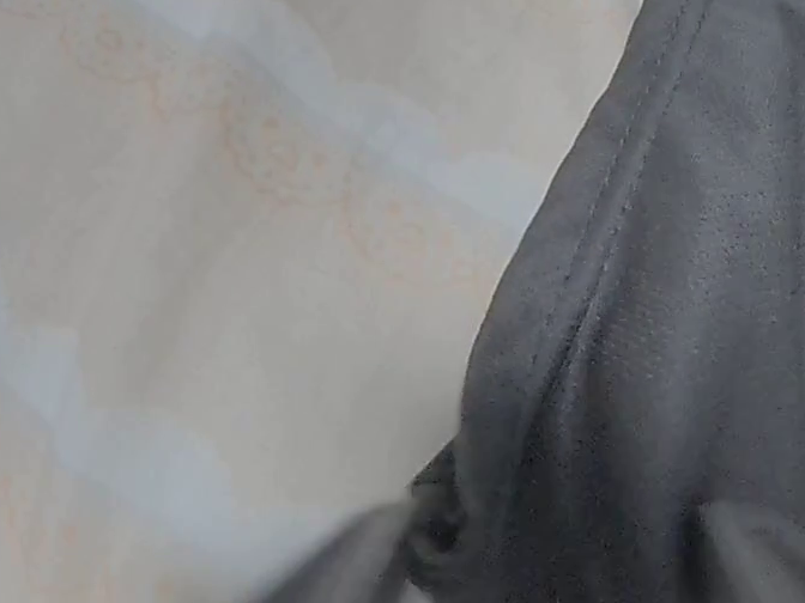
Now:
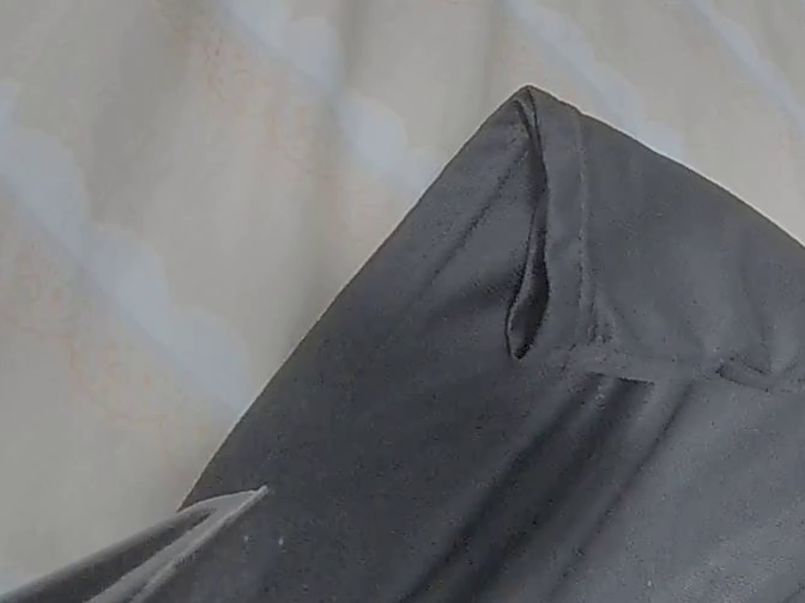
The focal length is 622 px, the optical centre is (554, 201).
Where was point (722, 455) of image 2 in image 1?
out of view
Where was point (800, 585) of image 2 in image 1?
out of view
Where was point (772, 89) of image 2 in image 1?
out of view
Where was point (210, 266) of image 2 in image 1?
out of view
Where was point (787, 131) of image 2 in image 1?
out of view
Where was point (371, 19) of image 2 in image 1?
out of view
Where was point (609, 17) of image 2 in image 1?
out of view
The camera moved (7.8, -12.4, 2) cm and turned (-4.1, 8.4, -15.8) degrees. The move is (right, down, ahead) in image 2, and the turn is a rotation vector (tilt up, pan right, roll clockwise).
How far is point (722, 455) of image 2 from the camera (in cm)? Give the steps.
Same point in image 1: out of view, so can't triangulate
Estimated depth ≈ 19.4 cm
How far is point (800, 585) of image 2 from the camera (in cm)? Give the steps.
Same point in image 1: out of view, so can't triangulate
Estimated depth ≈ 19.5 cm
